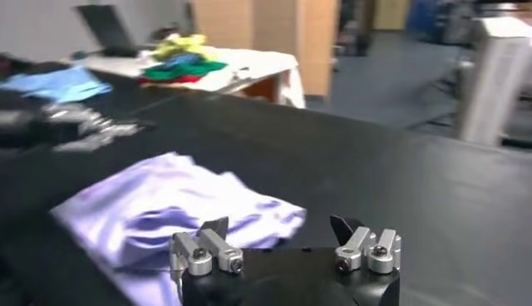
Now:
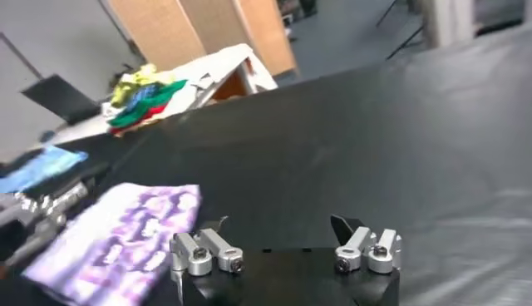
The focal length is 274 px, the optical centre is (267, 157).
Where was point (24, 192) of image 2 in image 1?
[40, 97]
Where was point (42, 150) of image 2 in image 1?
[71, 67]
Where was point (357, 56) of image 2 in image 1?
[385, 112]
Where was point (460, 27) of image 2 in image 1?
[487, 129]
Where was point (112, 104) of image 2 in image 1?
[152, 55]
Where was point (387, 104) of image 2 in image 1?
[399, 168]
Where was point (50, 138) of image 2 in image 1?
[81, 59]
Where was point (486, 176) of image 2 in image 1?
[457, 268]
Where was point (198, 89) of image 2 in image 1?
[233, 77]
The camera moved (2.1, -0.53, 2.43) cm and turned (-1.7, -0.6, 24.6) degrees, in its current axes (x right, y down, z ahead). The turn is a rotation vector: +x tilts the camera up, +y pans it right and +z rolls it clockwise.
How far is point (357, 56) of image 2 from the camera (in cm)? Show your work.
In image 1: (385, 112)
Lens distortion: small
Without the rotation = (385, 112) rotated by (1.7, 0.6, -24.6) degrees = (358, 57)
Disparity in x = 358 - 357 = 1 px, too small to triangulate
Depth ≈ 253.0 cm
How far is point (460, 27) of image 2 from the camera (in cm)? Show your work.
In image 1: (487, 129)
Lens distortion: small
Without the rotation = (487, 129) rotated by (1.7, 0.6, -24.6) degrees = (460, 29)
Disparity in y = 29 - 27 = 2 px, too small to triangulate
Depth ≈ 101.6 cm
